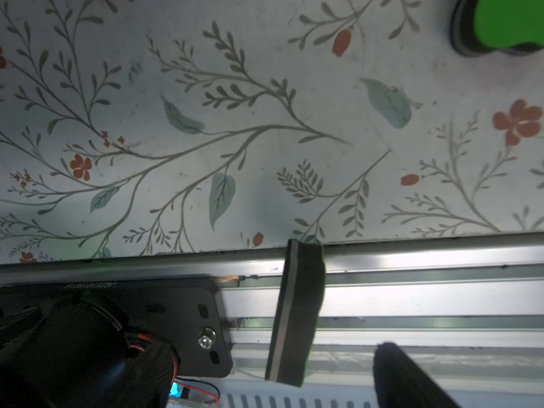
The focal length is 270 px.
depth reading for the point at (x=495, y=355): 15.2 cm
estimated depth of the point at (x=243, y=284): 17.0 cm
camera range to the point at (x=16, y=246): 19.5 cm
